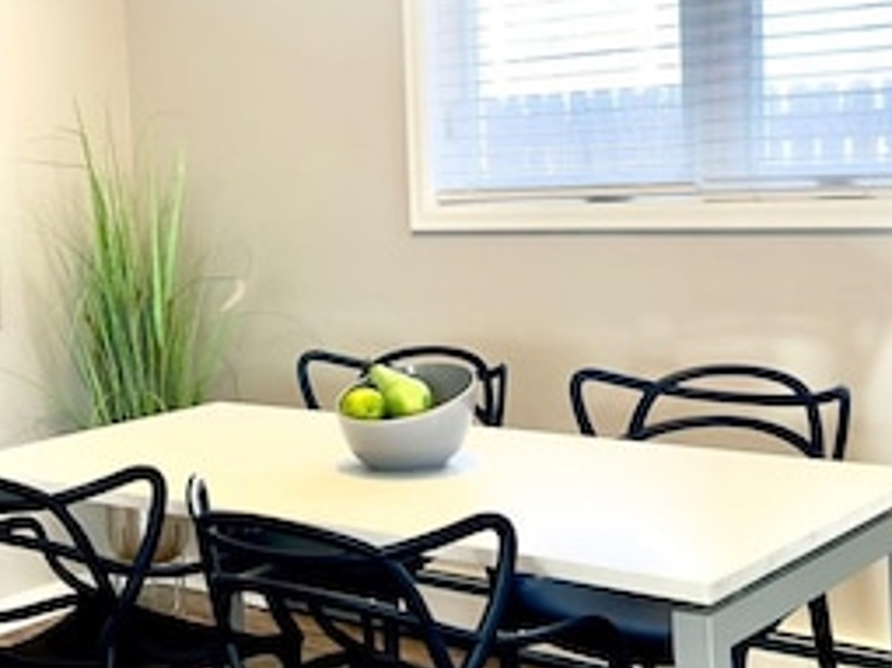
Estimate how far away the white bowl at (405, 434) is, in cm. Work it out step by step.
Edges: (338, 417), (474, 417)
Physical span ≈ 21.7 cm
Span in the image = 474 - 338 = 136 px
Focal length ≈ 1510 px
Distance from the camera = focal length * physical span / span in the image = 1510 * 21.7 / 136 = 240.9 cm
